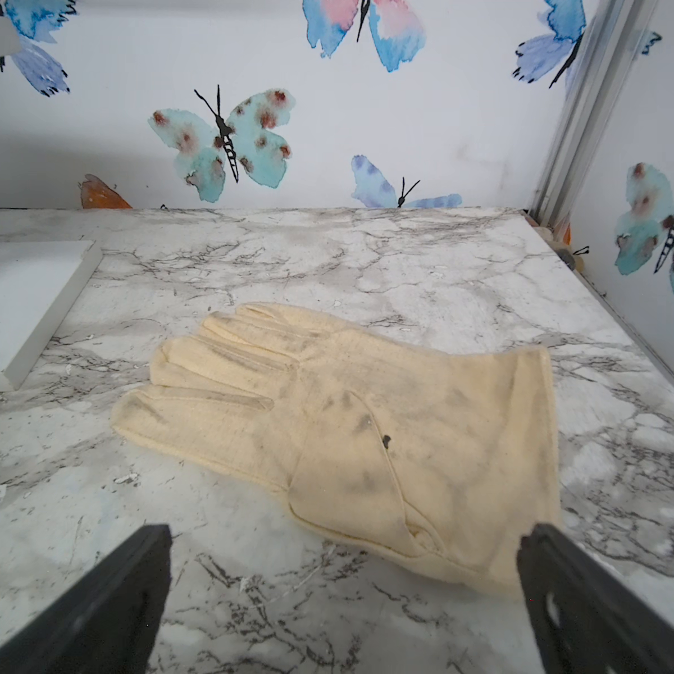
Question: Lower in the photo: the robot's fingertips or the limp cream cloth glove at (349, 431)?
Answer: The robot's fingertips

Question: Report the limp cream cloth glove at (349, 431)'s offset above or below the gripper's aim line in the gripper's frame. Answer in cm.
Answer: Down: 4.9 cm

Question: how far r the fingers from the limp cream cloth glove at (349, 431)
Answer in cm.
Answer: Approximately 11.3 cm

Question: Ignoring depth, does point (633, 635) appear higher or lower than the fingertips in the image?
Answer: Lower

